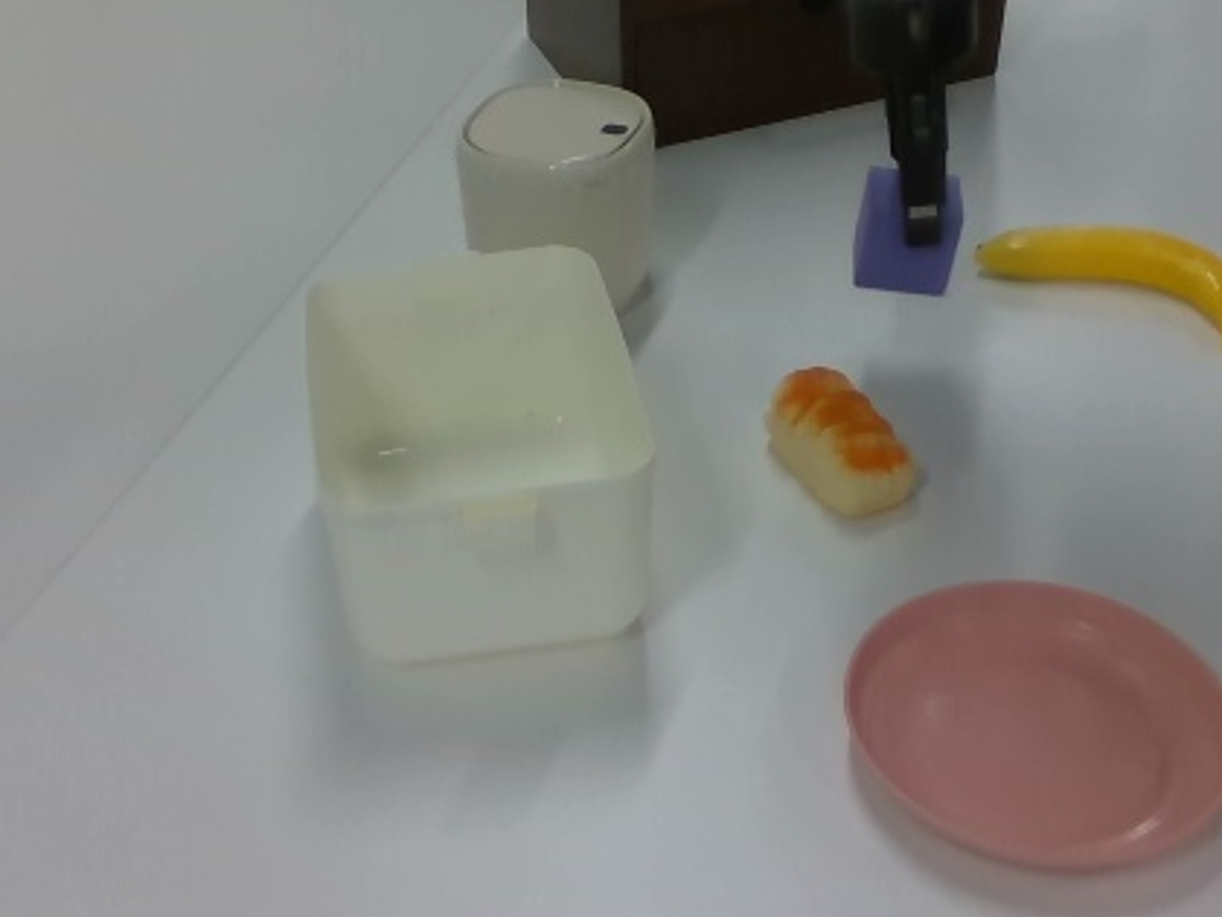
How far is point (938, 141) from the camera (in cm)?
104.5
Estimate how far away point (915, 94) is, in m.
1.061
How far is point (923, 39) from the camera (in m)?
1.038
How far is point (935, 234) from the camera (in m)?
1.116
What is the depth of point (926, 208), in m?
1.111
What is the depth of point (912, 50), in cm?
104.4
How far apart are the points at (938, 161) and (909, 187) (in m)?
0.026
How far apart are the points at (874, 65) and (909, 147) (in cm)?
5.5
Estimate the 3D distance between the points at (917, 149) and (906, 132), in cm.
1.3
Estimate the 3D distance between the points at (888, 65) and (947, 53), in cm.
3.4
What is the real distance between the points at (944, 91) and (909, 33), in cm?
5.8
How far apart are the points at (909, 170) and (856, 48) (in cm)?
8.1
